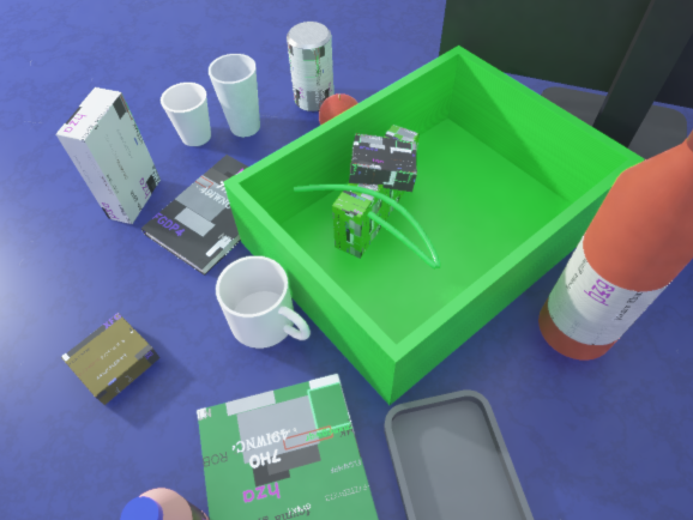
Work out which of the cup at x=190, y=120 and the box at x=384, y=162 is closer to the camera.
The box is nearer the lens.
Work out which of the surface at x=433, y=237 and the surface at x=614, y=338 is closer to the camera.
The surface at x=614, y=338 is nearer the lens.
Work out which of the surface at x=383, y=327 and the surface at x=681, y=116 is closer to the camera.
The surface at x=383, y=327 is nearer the lens.
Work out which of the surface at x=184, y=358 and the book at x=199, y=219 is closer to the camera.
The surface at x=184, y=358 is nearer the lens.
